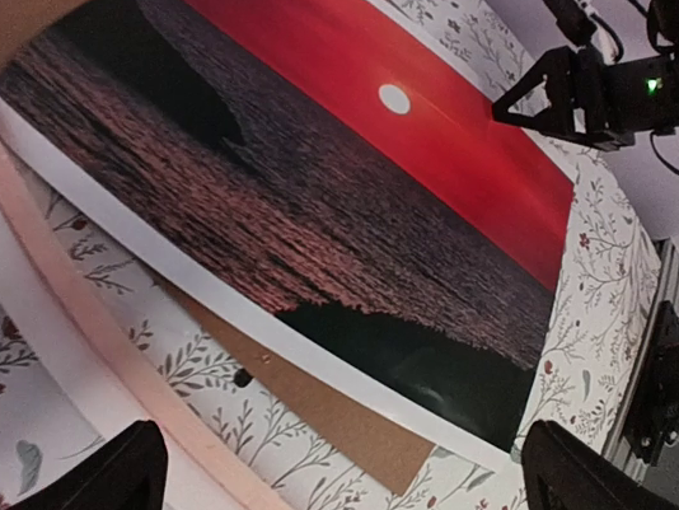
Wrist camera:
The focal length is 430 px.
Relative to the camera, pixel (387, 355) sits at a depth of 245 mm.
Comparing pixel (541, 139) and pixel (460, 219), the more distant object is pixel (541, 139).
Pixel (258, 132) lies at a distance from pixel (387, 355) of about 150 mm.
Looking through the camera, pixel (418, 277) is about 270 mm away.
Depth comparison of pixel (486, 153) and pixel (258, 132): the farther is pixel (486, 153).
